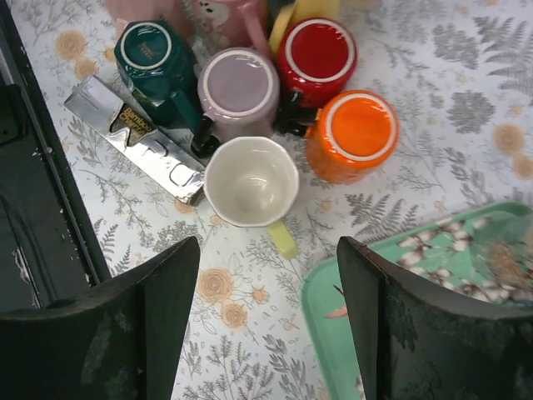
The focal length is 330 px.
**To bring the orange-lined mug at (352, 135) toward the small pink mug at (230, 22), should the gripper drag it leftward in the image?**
yes

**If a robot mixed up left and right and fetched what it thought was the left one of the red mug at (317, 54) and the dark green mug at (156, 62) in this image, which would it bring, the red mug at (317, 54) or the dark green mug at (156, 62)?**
the red mug

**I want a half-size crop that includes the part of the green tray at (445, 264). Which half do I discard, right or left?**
left

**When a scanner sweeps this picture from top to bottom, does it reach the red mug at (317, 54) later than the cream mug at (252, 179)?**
no

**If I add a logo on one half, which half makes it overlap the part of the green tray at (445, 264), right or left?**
right

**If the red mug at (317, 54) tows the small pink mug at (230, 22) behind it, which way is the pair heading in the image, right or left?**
right

